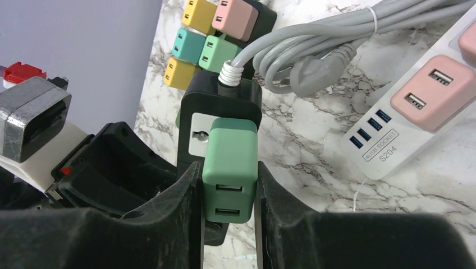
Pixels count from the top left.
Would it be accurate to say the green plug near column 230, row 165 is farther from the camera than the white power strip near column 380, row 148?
No

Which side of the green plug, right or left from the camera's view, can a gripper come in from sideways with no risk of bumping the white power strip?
Left

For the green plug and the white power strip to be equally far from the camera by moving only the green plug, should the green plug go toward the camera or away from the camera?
Away from the camera

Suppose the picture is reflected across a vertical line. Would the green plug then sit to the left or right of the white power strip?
Right

